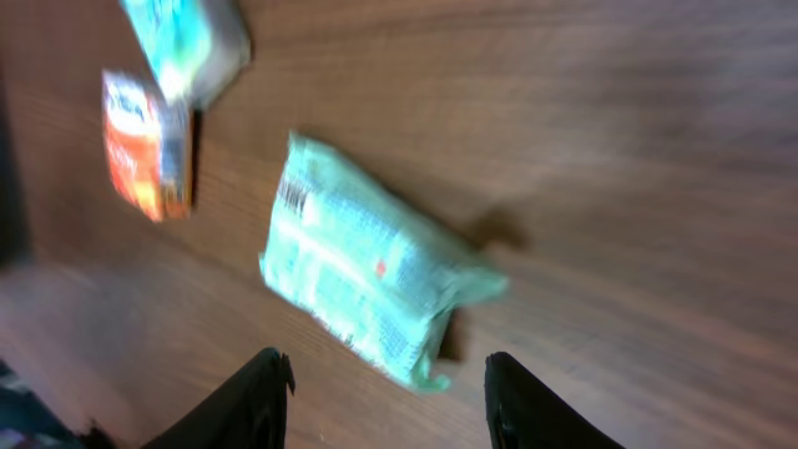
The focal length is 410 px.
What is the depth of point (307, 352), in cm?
24.1
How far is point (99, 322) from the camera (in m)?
0.395
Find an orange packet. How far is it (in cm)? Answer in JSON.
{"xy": [145, 124], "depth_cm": 22.6}
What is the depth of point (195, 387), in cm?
32.4
